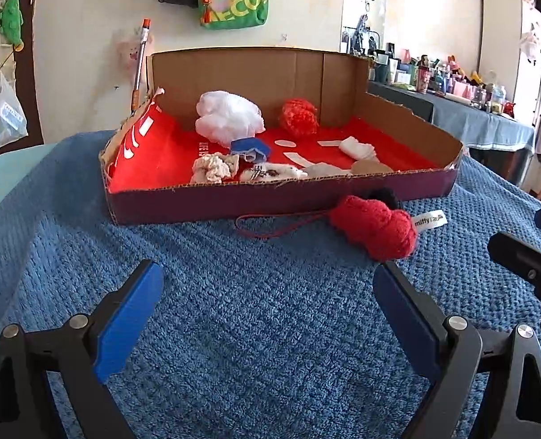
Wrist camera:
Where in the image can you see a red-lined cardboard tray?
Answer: 282,197
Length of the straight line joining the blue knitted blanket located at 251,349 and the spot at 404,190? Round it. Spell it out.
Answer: twenty-one centimetres
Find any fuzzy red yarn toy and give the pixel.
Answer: 376,226
